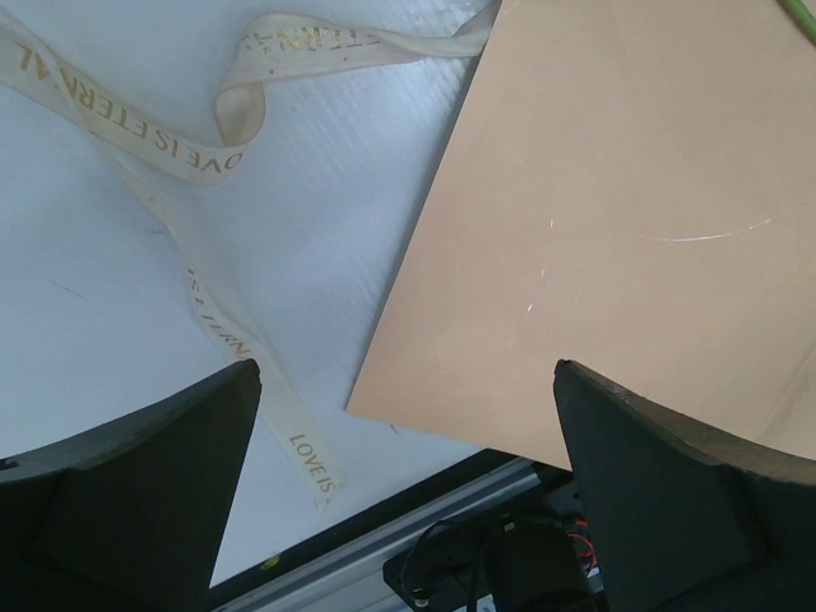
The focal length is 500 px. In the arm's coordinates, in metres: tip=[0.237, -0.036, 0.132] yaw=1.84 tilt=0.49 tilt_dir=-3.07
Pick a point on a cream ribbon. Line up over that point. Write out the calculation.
Cream ribbon: pixel (284, 45)
Where the gripper would land: (387, 255)
Gap right in the picture: about -0.041 m
Gap up in the picture: about 0.094 m
Picture right, in the arm's axes = (cos(yaw), sin(yaw)) = (cos(1.84), sin(1.84)) = (-0.266, 0.964)
Picture up, in the arm's axes = (-sin(yaw), cos(yaw)) = (-0.964, -0.266)
Move = gap right * picture right + gap up * picture up = -0.041 * (-0.266, 0.964) + 0.094 * (-0.964, -0.266) = (-0.080, -0.065) m
Target = tip + move = (0.237, -0.036) + (-0.080, -0.065) = (0.157, -0.101) m
Length of the move = sqrt((-0.080)^2 + (-0.065)^2) = 0.103 m
Lined up to begin with (within 0.02 m)? 0.103 >= 0.02, so no
